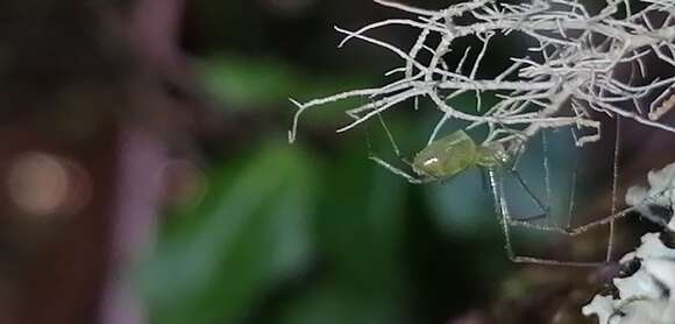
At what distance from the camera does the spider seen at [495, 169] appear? Depth: 9.8 cm.
